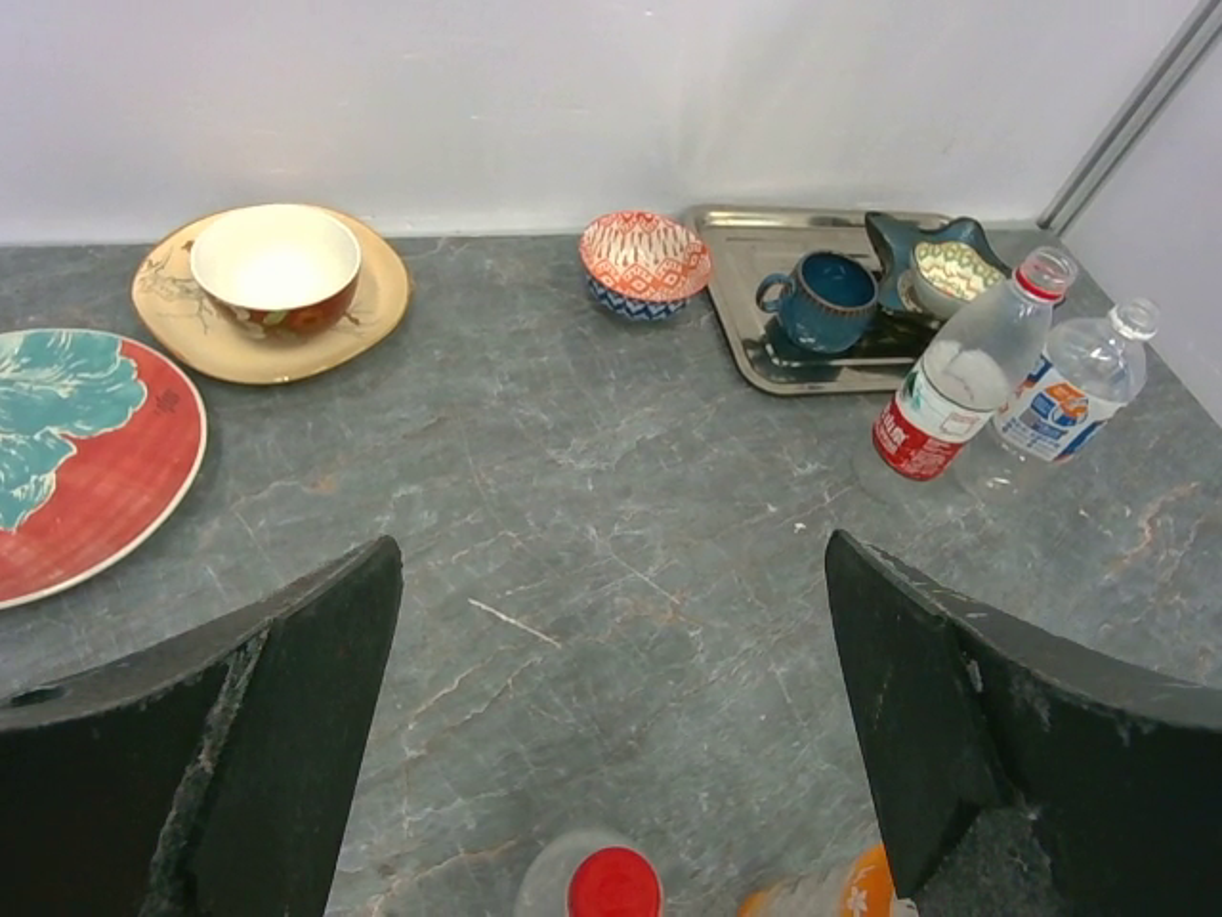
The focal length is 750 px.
Give me the depth of the red patterned bowl near (646, 266). Use a full sentence.
Relative to the camera, the red patterned bowl near (646, 266) sits at a depth of 69.2 cm.
Tell me if the blue mug near (825, 306) is wider than 5 cm.
yep
What distance is the metal tray near (753, 239) from the camera at? Use a full sentence.
The distance between the camera and the metal tray near (753, 239) comes out to 77.9 cm.
When you look at this photo, can you tell me which of the two, the blue mug near (825, 306) or the red label near (905, 447), is positioned farther away from the camera that took it? Use a full sentence.
In terms of distance to the camera, between the blue mug near (825, 306) and the red label near (905, 447) the larger belongs to the blue mug.
